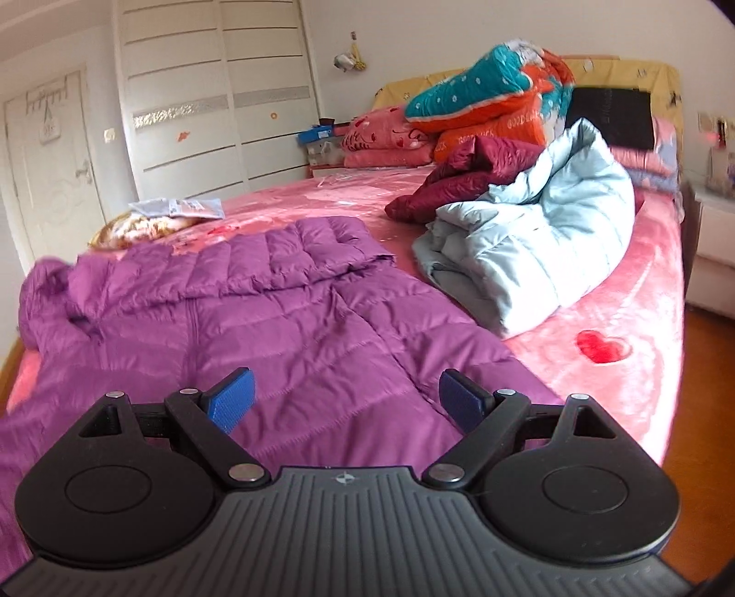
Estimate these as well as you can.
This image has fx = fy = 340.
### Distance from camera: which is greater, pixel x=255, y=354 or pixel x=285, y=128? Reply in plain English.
In this photo, of pixel x=255, y=354 and pixel x=285, y=128, the more distant one is pixel x=285, y=128.

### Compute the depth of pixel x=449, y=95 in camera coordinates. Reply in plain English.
The distance between the lens and pixel x=449, y=95 is 113.7 centimeters.

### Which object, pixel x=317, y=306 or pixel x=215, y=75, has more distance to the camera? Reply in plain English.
Between pixel x=317, y=306 and pixel x=215, y=75, the greater distance from the camera belongs to pixel x=215, y=75.

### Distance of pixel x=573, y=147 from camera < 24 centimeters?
No.

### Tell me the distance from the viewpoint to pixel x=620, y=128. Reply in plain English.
As far as I can tell, pixel x=620, y=128 is 83.2 centimeters from the camera.

